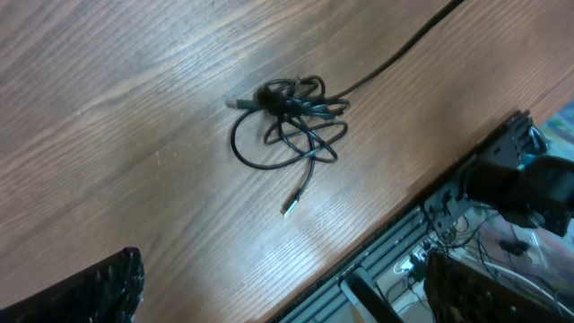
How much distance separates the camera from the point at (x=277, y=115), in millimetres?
about 374 millimetres
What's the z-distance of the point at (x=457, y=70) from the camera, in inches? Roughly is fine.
about 17 inches
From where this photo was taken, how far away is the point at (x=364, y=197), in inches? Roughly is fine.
about 17 inches
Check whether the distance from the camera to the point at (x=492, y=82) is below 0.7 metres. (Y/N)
Y
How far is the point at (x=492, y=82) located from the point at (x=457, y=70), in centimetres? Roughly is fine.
about 8 centimetres
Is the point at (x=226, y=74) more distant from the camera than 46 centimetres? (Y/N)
N
